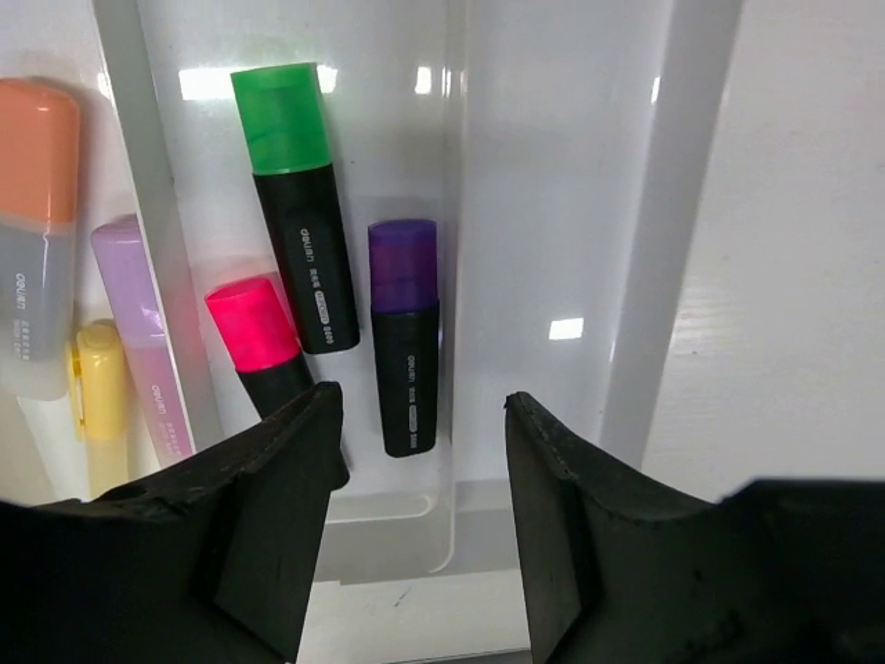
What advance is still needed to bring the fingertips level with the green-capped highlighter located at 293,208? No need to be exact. 0.07 m
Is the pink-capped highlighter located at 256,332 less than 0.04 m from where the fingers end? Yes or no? no
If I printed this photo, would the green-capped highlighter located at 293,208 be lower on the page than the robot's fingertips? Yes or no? no
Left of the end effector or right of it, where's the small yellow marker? left
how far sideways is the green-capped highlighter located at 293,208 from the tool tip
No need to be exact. 0.05 m to the left
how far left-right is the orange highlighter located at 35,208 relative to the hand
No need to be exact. 0.13 m to the left
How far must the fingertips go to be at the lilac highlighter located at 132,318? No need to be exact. 0.12 m
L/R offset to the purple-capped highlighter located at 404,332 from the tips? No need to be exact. 0.01 m to the left
